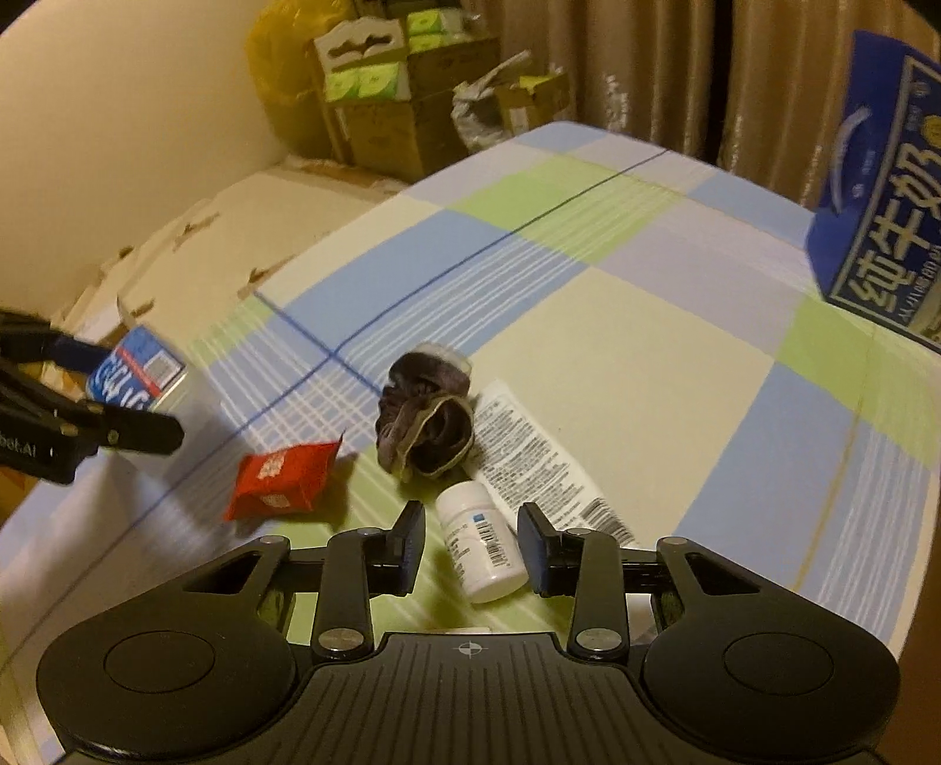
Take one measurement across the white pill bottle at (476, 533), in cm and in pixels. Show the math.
Actual size ≈ 5.0 cm
Edges: (457, 483), (502, 597)
Size in pixels = √((502 − 457)² + (597 − 483)²) = 123 px
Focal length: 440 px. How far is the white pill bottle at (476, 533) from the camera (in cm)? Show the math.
Distance from the camera = focal length × actual size ÷ size in pixels = 440 × 5.0 ÷ 123 = 17.9 cm
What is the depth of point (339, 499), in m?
0.21
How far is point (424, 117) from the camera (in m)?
0.86
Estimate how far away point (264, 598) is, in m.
0.07
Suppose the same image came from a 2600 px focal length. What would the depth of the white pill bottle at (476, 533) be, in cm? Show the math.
Distance from the camera = focal length × actual size ÷ size in pixels = 2600 × 5.0 ÷ 123 = 105.7 cm
